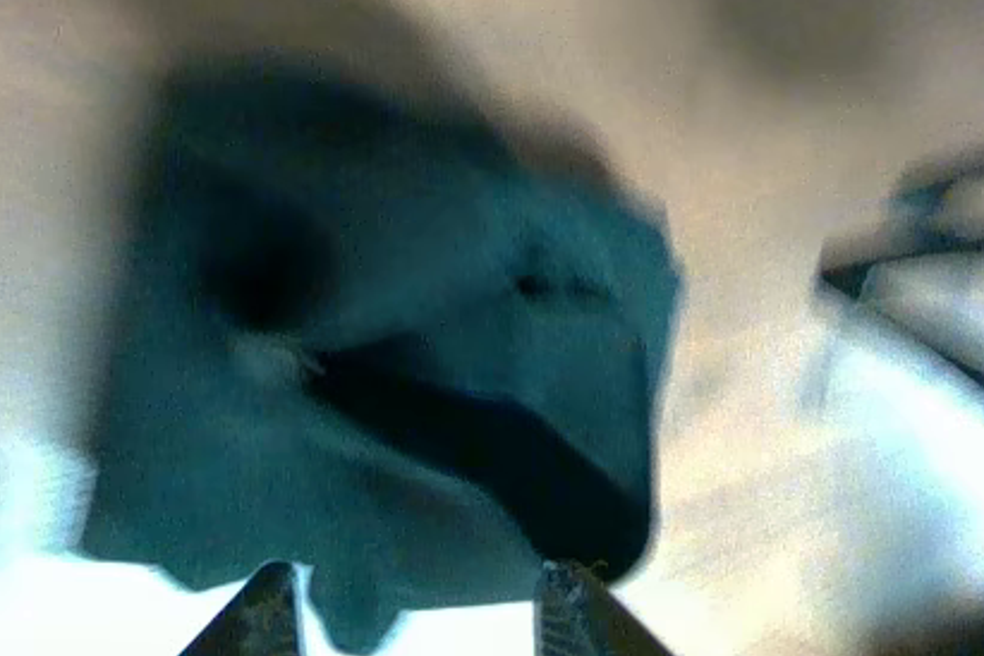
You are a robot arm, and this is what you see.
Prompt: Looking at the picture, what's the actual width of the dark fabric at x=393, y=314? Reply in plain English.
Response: Approximately 211 mm.

